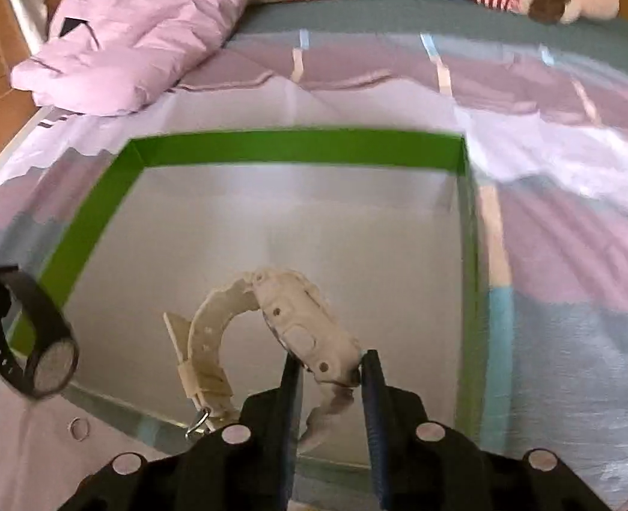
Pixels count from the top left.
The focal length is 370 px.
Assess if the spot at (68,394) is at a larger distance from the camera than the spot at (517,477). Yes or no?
Yes.
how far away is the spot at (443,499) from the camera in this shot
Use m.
The photo places the spot at (443,499) at a depth of 0.055 m.
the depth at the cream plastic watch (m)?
The estimated depth of the cream plastic watch from the camera is 0.107 m.
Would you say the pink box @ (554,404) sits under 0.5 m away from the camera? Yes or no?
I can't spot any pink box.
